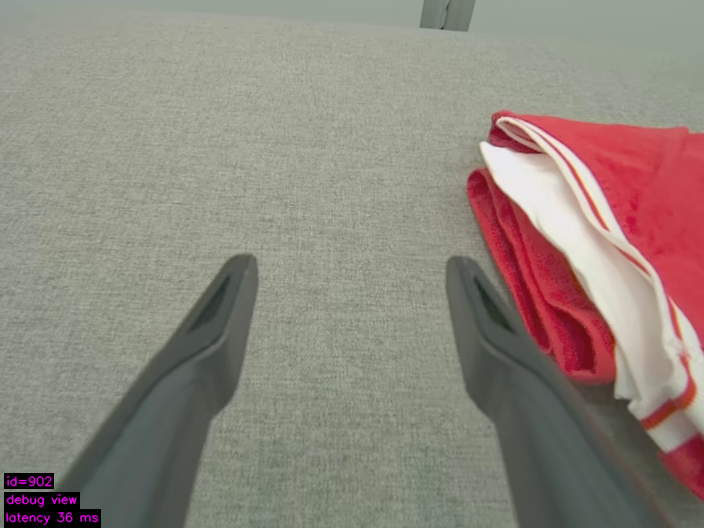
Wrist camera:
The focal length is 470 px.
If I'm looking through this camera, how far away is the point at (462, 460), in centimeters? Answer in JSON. {"answer_cm": 15.4}
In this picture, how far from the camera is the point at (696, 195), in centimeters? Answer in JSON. {"answer_cm": 20.2}
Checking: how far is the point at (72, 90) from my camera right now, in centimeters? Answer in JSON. {"answer_cm": 27.3}
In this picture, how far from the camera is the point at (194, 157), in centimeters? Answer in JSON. {"answer_cm": 23.4}
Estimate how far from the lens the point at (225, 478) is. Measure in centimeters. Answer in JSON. {"answer_cm": 14.3}
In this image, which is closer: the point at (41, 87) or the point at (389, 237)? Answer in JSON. {"answer": "point at (389, 237)"}
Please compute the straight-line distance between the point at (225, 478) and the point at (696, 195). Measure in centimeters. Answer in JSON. {"answer_cm": 21.8}
